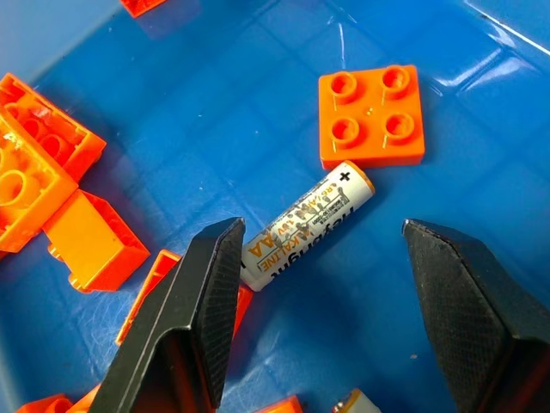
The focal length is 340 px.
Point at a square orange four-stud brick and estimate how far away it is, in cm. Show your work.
Location: (370, 116)
Endpoints: (319, 121), (421, 113)
Apparent size = √((421 - 319)² + (121 - 113)²) = 102 px
Actual size ≈ 3.2 cm
Depth = focal length × actual size / apparent size = 340 × 3.2 / 102 = 10.7 cm
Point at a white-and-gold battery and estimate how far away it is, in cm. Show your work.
Location: (306, 226)
Endpoints: (288, 209), (315, 242)
Apparent size = √((315 - 288)² + (242 - 209)²) = 43 px
Actual size ≈ 1.3 cm
Depth = focal length × actual size / apparent size = 340 × 1.3 / 43 = 10.3 cm
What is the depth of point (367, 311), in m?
0.100
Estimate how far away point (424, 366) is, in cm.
9.2
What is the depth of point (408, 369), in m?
0.093
